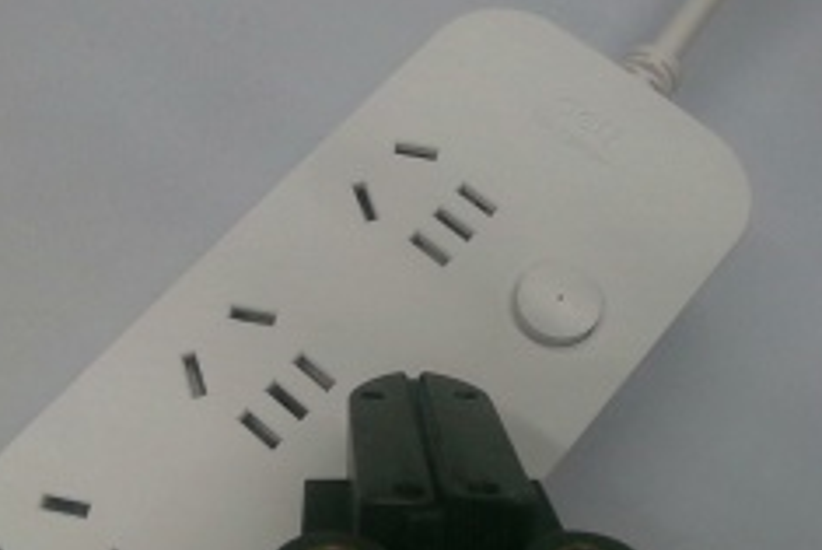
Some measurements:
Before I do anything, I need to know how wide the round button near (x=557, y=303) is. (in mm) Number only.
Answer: 14
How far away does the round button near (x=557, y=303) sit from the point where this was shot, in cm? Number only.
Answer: 12.4
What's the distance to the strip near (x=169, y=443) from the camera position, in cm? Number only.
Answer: 12.0
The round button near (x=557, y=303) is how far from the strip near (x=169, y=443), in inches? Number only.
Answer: 2.6
